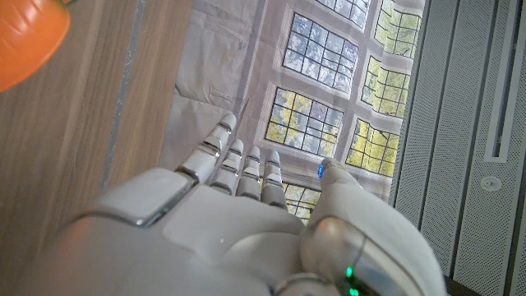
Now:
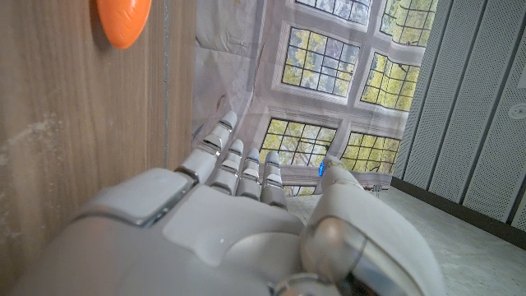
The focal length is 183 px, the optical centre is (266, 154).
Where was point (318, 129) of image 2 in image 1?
[302, 190]
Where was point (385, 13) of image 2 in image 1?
[365, 85]
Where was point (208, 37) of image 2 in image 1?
[189, 87]
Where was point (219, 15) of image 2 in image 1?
[204, 68]
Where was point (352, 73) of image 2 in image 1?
[336, 136]
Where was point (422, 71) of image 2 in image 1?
[399, 139]
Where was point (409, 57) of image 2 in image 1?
[389, 126]
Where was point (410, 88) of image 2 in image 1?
[392, 154]
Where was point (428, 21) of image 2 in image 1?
[403, 97]
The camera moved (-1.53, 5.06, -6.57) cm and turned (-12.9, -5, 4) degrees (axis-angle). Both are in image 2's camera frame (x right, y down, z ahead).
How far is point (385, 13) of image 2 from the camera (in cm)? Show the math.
Same point in image 1: (365, 85)
Lens distortion: small, but non-square pixels can throw off triangulation
Estimated depth ≈ 64.6 cm
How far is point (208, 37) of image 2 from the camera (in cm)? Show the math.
Same point in image 1: (189, 87)
Lens distortion: small, but non-square pixels can throw off triangulation
Estimated depth ≈ 55.4 cm
